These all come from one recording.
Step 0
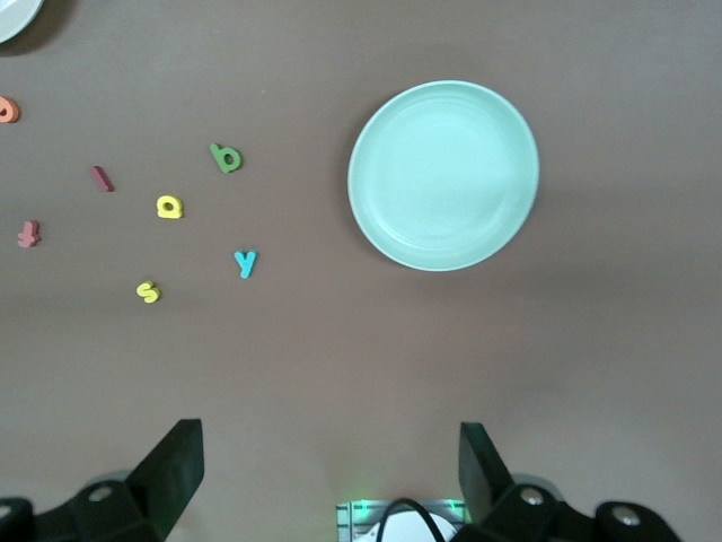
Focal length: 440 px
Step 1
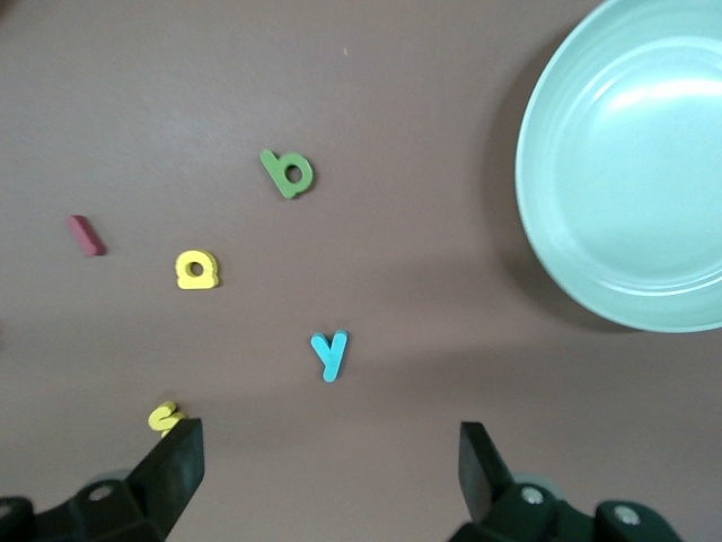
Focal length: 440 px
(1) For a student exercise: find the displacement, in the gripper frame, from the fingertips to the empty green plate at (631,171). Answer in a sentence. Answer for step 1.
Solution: 17.4cm right, 10.9cm up and 11.0cm forward to get there.
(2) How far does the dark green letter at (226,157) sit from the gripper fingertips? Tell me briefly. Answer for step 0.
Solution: Looks like 38.1cm.
